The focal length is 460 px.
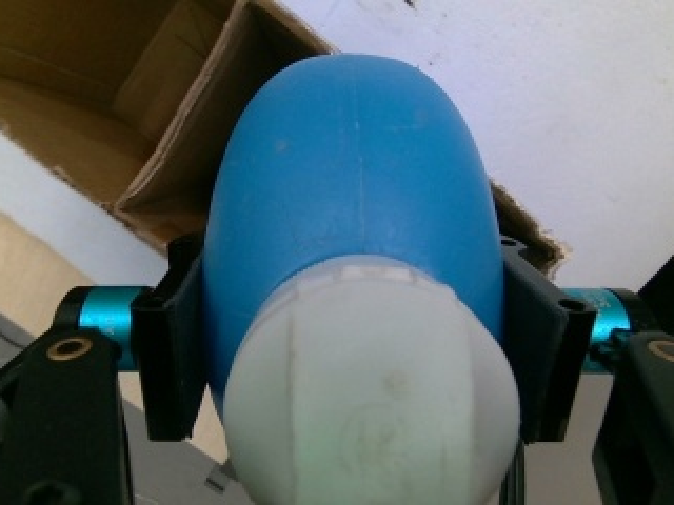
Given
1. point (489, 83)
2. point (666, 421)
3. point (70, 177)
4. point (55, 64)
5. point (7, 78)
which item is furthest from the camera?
point (489, 83)

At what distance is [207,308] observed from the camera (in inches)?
3.44

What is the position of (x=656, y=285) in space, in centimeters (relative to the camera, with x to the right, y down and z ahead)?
(31.4, 3.2, 47.4)

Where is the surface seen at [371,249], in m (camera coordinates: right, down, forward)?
(0.006, -0.001, 0.077)

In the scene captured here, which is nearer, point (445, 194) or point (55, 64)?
point (445, 194)

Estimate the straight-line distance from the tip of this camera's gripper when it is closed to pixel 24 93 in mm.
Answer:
207

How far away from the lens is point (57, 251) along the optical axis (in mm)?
347

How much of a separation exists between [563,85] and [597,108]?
2.8 centimetres

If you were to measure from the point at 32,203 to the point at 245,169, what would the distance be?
0.334m

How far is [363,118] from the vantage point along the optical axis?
8.8cm

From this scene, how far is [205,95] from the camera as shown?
0.561ft

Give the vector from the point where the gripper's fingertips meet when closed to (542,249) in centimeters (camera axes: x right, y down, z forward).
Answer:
(7.7, -0.9, 6.7)

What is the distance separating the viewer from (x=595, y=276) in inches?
13.76

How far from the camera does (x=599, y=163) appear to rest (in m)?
0.333

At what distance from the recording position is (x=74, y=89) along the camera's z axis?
10.79 inches

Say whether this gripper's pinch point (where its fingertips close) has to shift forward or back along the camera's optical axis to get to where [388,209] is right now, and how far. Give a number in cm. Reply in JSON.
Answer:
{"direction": "back", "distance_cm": 3.4}

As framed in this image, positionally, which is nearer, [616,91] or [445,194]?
[445,194]

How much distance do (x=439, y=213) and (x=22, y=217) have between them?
0.371 metres

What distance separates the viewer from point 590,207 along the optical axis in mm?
339

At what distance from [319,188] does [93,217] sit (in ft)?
1.049

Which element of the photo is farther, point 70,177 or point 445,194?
point 70,177

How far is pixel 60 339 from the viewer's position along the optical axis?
0.224ft

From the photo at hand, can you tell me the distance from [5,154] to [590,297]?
0.396m

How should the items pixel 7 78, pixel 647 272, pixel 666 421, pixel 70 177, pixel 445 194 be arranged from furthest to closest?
pixel 647 272 → pixel 7 78 → pixel 70 177 → pixel 445 194 → pixel 666 421

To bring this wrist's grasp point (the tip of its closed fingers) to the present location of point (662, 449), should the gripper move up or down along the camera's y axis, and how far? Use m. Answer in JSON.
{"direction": "down", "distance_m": 0.017}

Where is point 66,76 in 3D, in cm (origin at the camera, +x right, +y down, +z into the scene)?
(-16.1, -10.5, 25.9)
